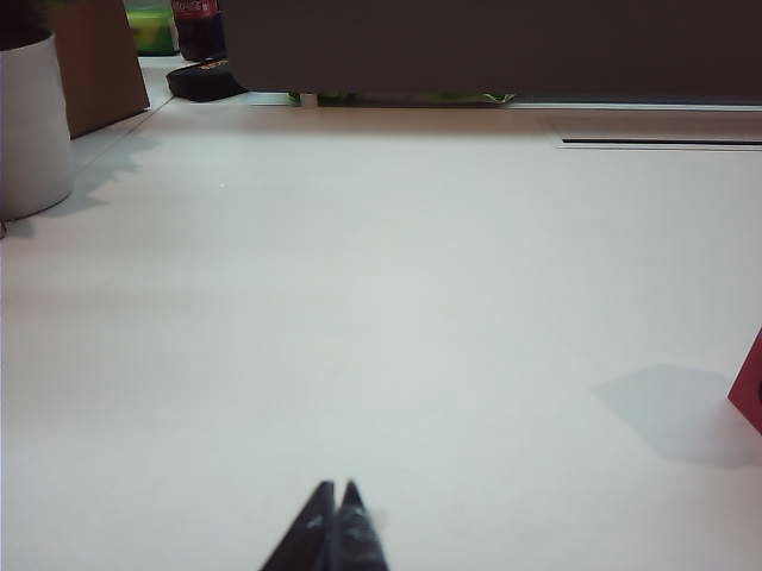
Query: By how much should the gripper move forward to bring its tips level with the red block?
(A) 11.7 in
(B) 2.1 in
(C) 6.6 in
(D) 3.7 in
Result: (C)
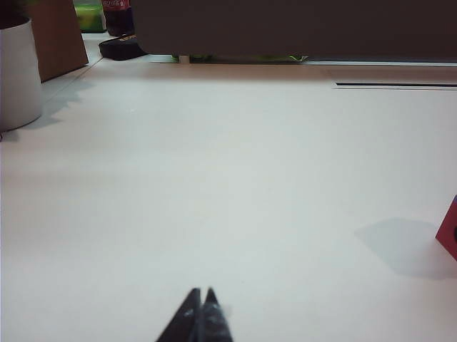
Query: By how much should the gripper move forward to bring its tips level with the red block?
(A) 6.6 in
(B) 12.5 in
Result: (A)
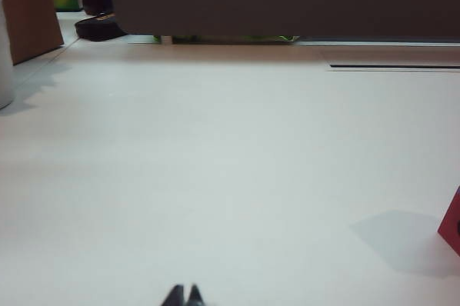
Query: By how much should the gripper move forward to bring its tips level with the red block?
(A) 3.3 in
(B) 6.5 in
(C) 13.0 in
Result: (B)
